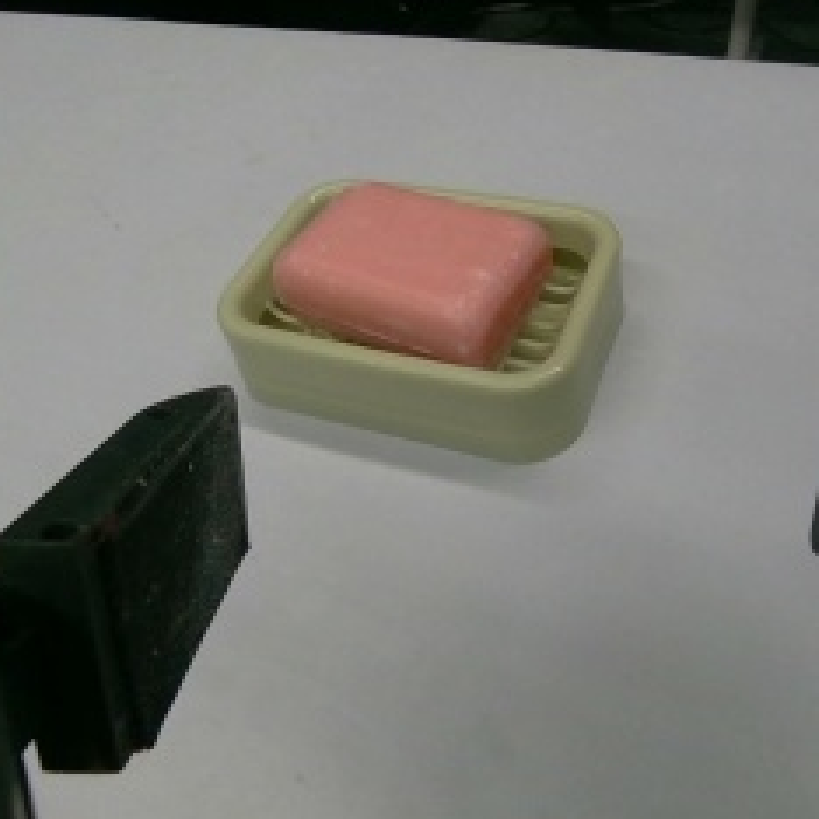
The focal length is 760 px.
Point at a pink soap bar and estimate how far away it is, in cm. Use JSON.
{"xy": [411, 271], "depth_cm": 22.7}
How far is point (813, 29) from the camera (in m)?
1.761
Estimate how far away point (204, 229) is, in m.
0.334
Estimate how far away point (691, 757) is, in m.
0.176
